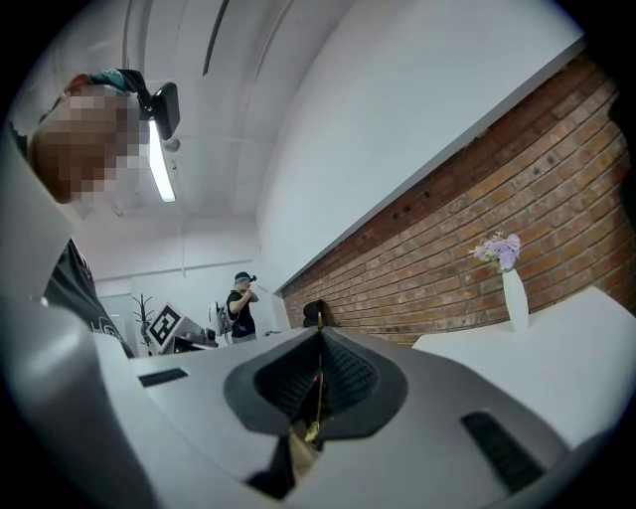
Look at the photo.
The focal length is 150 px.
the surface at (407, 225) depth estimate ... 0.70 metres
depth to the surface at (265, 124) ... 1.51 metres
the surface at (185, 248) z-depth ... 2.28 metres
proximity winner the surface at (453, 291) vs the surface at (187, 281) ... the surface at (453, 291)
